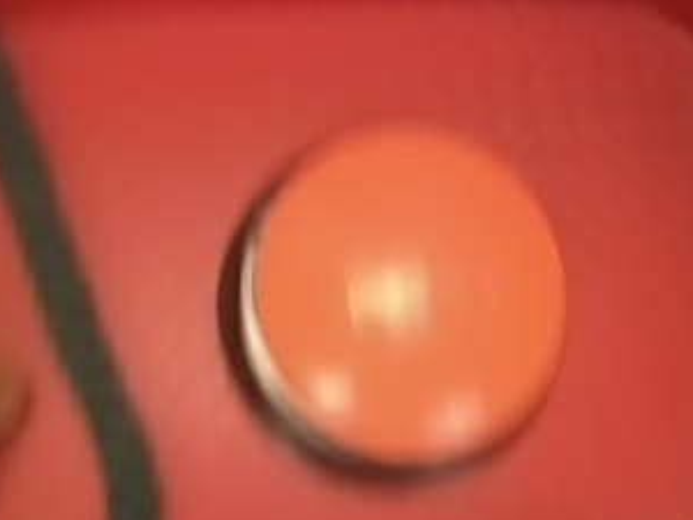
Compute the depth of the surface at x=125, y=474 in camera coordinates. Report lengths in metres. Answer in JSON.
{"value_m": 0.179}
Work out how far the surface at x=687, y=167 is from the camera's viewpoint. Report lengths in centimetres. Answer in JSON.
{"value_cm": 22.0}
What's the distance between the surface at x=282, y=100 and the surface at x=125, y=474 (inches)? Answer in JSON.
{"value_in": 4.1}
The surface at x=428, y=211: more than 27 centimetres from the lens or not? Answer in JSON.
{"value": false}
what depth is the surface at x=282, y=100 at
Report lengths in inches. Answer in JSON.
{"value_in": 8.2}
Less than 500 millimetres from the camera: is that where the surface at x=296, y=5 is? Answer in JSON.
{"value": true}
